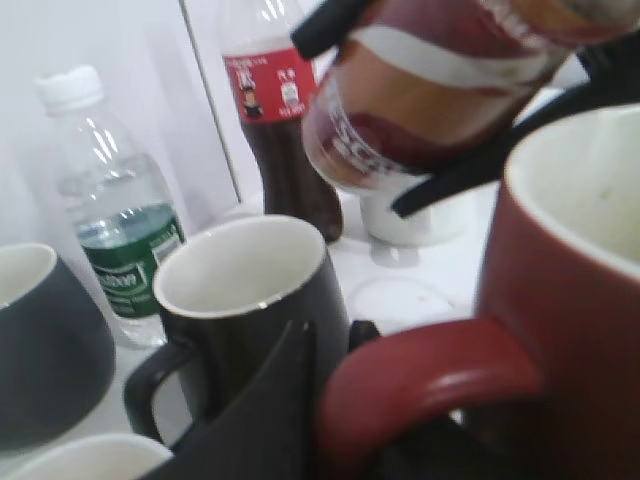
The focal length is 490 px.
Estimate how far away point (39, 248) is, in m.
0.25
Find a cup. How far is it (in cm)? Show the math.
Location: (56, 342)
Edges: (57, 256), (57, 434)
Size in pixels = 434 - 256 = 178 px
Actual size: about 8.8 cm
Distance from the camera = focal length * actual size / size in pixels = 490 * 8.8 / 178 = 24.2 cm
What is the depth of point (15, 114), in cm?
28.7
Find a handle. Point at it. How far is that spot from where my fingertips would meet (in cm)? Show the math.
Where the fingertips would meet: at (331, 368), depth: about 12.0 cm
Handle: at (403, 380), depth: about 6.6 cm
Forward = object depth - fingertip depth = 6.6 - 12.0 = -5.4 cm
Right of the fingertips: about 0.8 cm
Down from the fingertips: about -1.4 cm
Distance = sqrt(forward^2 + right^2 + down^2) = sqrt((-5.4)^2 + 0.8^2 + (-1.4)^2) = 5.6 cm
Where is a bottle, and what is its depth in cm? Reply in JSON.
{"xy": [112, 185], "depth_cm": 24.7}
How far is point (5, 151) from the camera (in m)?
0.29
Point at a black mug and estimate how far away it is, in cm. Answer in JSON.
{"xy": [252, 275], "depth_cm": 23.9}
